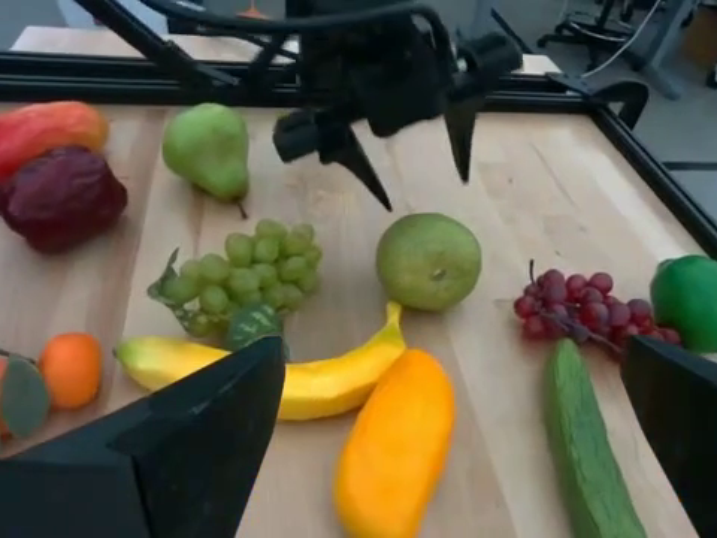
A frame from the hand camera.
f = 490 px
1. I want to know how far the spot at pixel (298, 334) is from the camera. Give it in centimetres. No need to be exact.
36cm
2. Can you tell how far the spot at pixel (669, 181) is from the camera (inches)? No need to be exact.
20in
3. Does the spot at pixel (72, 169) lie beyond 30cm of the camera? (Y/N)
Y
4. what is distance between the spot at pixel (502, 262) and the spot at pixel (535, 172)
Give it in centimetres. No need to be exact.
16cm
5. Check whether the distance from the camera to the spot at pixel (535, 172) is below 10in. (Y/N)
N
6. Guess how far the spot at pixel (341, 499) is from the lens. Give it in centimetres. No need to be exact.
25cm
